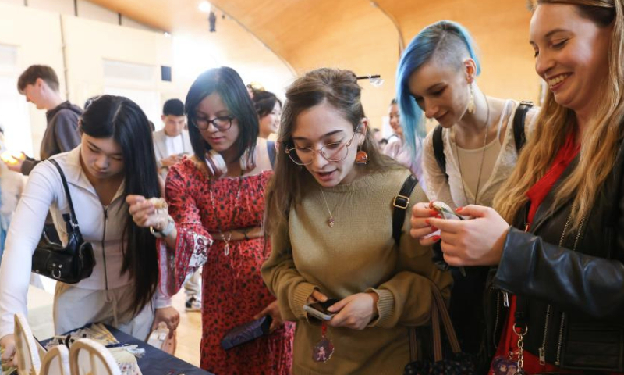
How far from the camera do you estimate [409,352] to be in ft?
3.93

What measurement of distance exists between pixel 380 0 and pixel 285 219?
21.0 ft

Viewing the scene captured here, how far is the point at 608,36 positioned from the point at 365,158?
64 cm

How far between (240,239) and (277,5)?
23.4 ft

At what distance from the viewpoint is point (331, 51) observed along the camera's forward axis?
824 cm

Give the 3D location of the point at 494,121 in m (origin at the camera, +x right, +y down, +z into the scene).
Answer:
(0.67, -0.24, 1.56)

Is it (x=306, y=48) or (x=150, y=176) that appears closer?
(x=150, y=176)

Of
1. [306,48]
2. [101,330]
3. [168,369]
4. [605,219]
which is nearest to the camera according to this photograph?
[605,219]

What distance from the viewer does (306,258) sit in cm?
124

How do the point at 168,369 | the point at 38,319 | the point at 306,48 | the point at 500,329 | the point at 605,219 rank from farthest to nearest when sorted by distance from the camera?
the point at 306,48, the point at 38,319, the point at 168,369, the point at 500,329, the point at 605,219

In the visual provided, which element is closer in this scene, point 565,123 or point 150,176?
point 565,123

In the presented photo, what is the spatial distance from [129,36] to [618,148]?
9871 mm

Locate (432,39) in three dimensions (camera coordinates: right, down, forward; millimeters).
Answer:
(412, -505, 1451)

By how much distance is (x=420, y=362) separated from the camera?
105cm

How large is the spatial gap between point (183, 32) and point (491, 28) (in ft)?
22.1

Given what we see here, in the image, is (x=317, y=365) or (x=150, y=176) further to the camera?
(x=150, y=176)

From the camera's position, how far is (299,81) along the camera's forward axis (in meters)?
1.24

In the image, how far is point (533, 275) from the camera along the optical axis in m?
0.80

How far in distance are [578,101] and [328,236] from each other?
694 mm

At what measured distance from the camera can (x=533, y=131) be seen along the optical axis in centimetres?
115

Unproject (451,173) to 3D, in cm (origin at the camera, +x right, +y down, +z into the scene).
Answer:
(54, -5, 164)

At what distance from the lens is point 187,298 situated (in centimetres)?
408

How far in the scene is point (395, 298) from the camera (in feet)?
3.64
